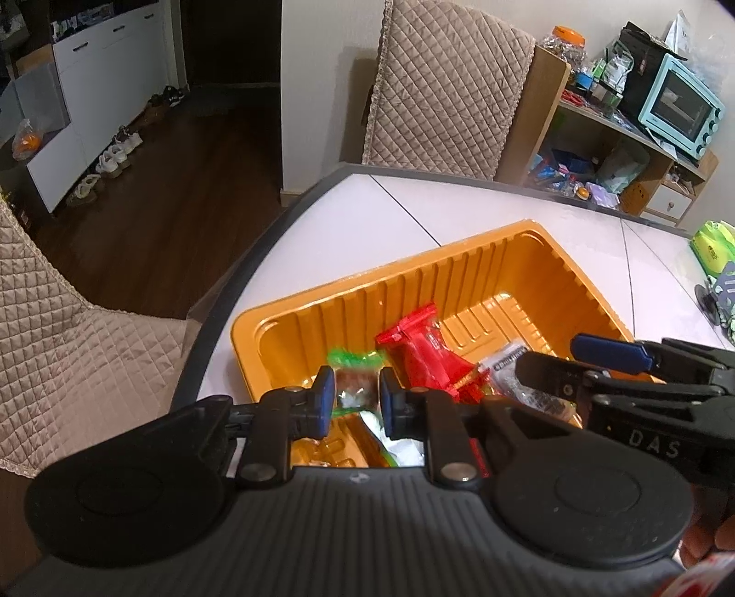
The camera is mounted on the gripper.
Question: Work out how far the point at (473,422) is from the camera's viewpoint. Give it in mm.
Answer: 91 mm

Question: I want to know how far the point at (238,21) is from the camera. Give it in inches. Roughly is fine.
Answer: 72 in

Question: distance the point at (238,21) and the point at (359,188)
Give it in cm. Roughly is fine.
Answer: 252 cm

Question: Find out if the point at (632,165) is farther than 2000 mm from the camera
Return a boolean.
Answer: false

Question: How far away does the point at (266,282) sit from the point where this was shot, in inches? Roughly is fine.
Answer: 12 in

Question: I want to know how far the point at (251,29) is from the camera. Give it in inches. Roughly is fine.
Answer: 74 in

